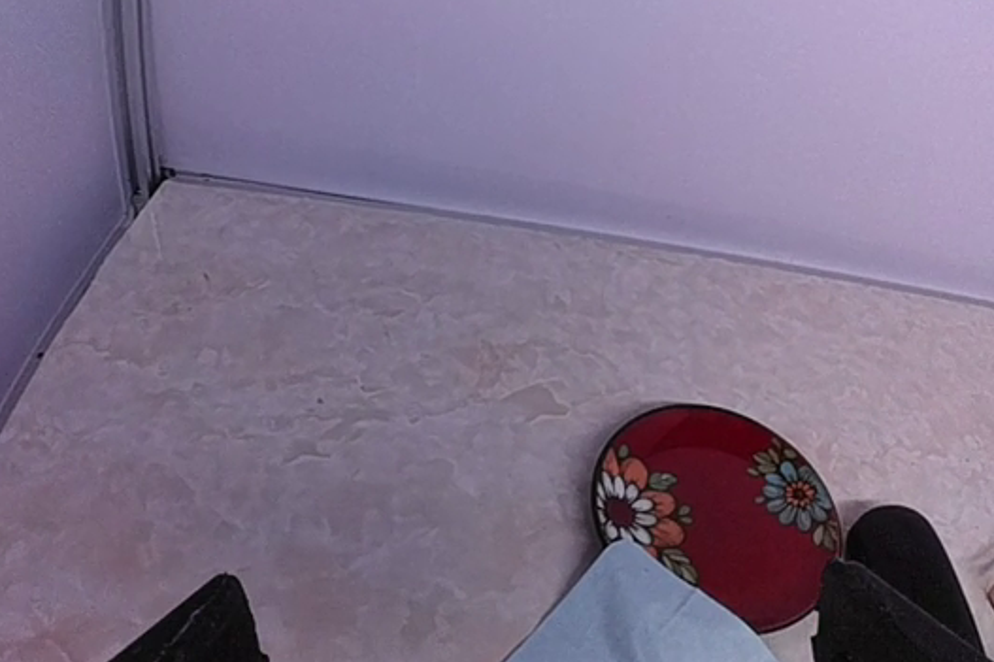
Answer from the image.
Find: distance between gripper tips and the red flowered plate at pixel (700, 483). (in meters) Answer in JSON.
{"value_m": 0.318}
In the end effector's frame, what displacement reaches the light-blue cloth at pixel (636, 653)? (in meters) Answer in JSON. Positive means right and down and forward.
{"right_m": 0.053, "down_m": 0.205, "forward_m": 0.120}
